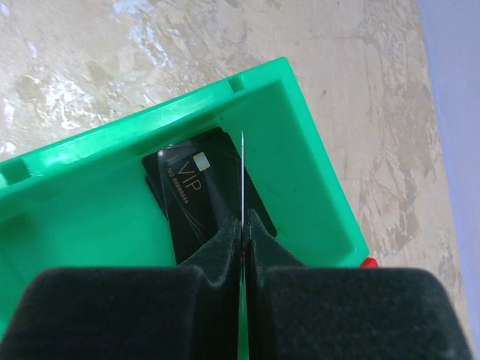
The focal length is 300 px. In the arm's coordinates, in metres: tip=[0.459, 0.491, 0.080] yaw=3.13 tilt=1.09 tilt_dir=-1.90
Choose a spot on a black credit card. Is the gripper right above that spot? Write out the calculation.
Black credit card: pixel (193, 175)
Going straight down, the gripper lands at: (203, 215)
Offset right in the image ~ -0.006 m
Offset up in the image ~ 0.026 m
Image right, in the arm's axes = (cos(yaw), sin(yaw)) = (cos(3.13), sin(3.13)) = (-1.000, 0.012)
Image up, in the arm's axes = (-sin(yaw), cos(yaw)) = (-0.012, -1.000)
Move = offset right * image right + offset up * image up = -0.006 * (-1.000, 0.012) + 0.026 * (-0.012, -1.000) = (0.006, -0.026) m
Goal = tip + move = (0.459, 0.491) + (0.006, -0.026) = (0.465, 0.465) m
Length of the move = sqrt(0.006**2 + (-0.026)**2) = 0.027 m
Lined up (within 0.02 m)? 0.027 >= 0.02, so no
